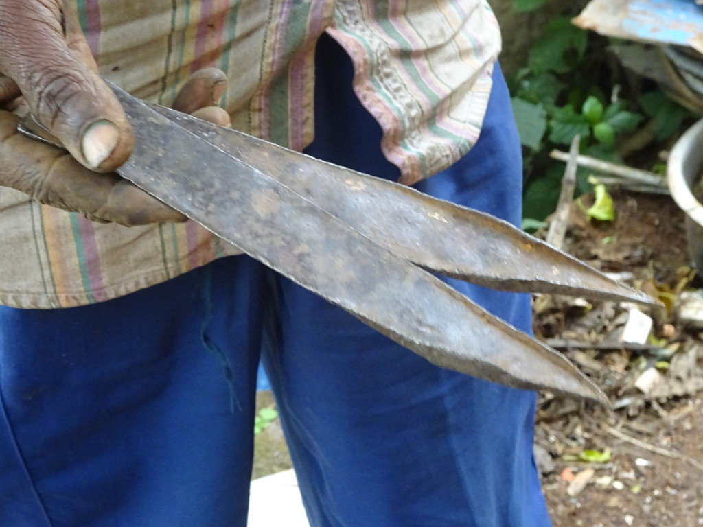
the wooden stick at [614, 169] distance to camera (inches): 44.9
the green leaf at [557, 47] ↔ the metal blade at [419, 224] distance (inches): 30.6
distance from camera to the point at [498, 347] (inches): 18.5
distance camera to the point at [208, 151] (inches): 19.1
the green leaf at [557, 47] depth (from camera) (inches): 48.1
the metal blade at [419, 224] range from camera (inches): 19.9
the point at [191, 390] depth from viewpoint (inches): 23.3
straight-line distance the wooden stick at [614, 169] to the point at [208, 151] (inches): 29.2
